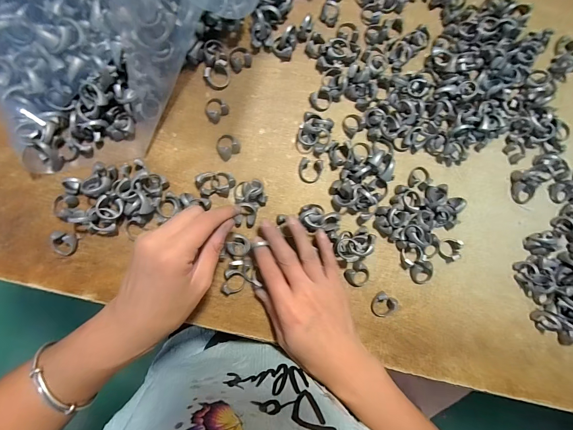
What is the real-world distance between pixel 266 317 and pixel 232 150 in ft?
0.575

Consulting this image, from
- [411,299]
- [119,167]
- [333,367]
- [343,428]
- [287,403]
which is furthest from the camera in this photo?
[411,299]

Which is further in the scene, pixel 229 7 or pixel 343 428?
pixel 229 7

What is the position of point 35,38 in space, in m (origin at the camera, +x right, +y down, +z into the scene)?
(-0.224, -0.157, 0.263)

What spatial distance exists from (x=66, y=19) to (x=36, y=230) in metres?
0.192

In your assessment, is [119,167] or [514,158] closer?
[119,167]

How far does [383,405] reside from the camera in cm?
26.6

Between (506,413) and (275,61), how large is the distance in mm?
1531

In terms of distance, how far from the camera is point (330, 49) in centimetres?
31.3

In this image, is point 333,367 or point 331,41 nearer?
point 333,367

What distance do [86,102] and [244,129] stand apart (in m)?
0.147

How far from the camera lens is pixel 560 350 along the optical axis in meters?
0.339

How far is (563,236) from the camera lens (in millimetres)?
347

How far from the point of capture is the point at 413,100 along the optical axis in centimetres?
31.4

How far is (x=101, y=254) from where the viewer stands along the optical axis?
0.942ft

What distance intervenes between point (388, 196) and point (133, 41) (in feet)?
0.957

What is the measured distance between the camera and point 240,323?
11.79 inches

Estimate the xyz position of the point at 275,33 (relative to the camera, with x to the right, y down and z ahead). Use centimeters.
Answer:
(-1.1, -19.7, 32.0)

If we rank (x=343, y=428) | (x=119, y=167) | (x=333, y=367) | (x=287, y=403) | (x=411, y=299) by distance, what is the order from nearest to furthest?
(x=343, y=428), (x=287, y=403), (x=333, y=367), (x=119, y=167), (x=411, y=299)

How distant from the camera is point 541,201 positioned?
1.127 ft

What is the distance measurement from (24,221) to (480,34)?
1.687 feet

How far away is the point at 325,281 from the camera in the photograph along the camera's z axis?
0.276m

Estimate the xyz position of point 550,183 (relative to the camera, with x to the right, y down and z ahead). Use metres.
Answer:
(0.307, -0.037, 0.342)
